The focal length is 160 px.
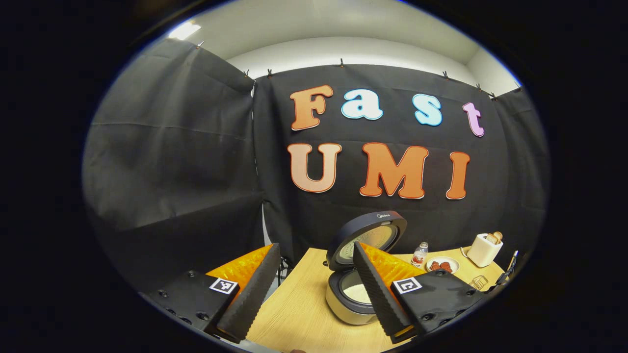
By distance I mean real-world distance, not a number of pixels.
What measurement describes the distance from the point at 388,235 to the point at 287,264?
0.978m

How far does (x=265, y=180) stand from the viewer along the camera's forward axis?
38.70 inches

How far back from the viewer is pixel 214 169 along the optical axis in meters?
0.650

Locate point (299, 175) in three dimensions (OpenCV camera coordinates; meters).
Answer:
(-0.085, -0.019, 0.912)

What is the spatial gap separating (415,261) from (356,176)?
571 millimetres

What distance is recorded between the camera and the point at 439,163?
25.87 inches

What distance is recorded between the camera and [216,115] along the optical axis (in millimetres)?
645

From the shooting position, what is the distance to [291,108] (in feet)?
2.883

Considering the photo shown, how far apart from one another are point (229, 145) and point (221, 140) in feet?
0.217

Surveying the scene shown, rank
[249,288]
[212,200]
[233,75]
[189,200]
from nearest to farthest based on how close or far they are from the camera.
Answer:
1. [249,288]
2. [189,200]
3. [212,200]
4. [233,75]

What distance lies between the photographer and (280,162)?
0.968m

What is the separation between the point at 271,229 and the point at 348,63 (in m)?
1.406

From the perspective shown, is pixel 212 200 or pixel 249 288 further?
pixel 212 200

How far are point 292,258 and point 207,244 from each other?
68.1 cm

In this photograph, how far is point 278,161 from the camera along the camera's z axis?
969 mm

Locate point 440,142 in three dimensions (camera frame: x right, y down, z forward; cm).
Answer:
(70.9, -23.0, 64.4)

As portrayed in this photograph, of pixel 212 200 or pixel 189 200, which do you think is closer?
pixel 189 200

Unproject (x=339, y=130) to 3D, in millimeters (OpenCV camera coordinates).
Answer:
(142, -299, 807)

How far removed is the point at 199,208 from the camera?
542mm

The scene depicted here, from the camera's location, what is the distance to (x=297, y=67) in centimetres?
85.4

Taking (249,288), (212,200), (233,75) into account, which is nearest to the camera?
(249,288)

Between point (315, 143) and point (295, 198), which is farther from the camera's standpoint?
point (295, 198)

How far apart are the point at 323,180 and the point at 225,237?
2.084 ft
